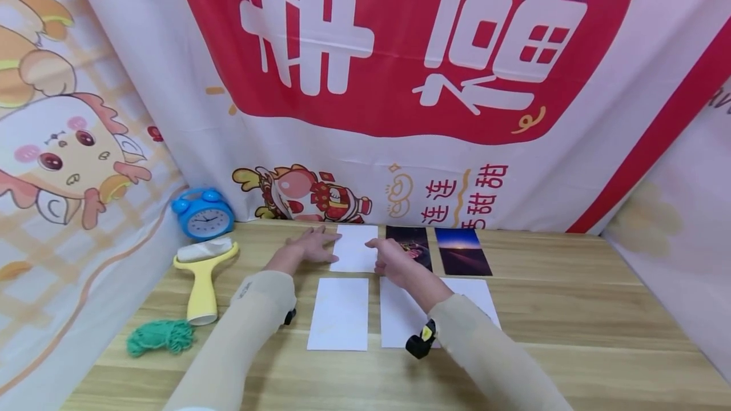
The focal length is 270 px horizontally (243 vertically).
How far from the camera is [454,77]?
47.2cm

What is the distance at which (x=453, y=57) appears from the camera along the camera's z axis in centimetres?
44.9

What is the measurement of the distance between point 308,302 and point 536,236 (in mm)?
578

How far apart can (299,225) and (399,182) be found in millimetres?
288

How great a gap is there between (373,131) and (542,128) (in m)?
0.323

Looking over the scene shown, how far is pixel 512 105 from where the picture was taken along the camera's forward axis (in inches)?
19.43

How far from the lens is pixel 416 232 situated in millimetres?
691

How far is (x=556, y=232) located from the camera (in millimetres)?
704

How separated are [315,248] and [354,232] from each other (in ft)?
0.521

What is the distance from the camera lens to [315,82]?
45.4 centimetres

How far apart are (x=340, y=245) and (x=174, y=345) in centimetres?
35.2

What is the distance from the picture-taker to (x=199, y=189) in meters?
0.615

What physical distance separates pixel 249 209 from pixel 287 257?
298 mm

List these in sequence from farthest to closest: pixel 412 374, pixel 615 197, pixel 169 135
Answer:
1. pixel 615 197
2. pixel 169 135
3. pixel 412 374

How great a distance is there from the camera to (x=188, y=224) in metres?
0.613

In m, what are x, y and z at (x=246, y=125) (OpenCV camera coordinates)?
(-0.251, -0.178, 0.551)

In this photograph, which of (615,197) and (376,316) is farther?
(615,197)

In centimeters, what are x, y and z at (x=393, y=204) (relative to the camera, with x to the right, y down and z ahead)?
(5.3, -0.3, 65.7)

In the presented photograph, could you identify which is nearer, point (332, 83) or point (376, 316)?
point (332, 83)

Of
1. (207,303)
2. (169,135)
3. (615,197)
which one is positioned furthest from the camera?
(615,197)

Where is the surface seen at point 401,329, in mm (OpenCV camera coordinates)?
(54, 249, 496)

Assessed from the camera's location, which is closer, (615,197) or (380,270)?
(380,270)

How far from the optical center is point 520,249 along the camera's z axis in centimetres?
65.8
